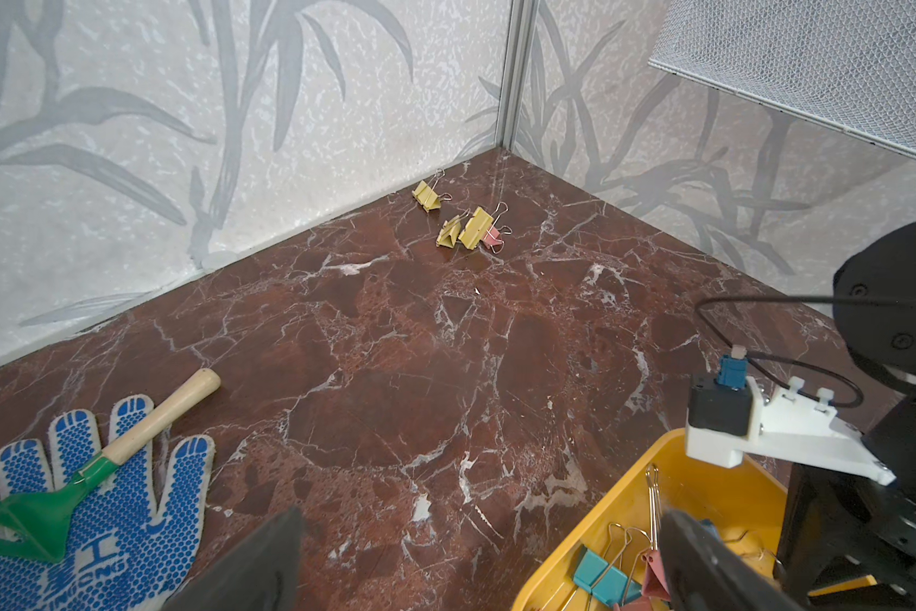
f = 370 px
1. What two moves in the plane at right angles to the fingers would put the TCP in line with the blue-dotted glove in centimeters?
left: 24.4 centimetres, then down: 16.3 centimetres
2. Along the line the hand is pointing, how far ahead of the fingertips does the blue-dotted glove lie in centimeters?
9.3 centimetres
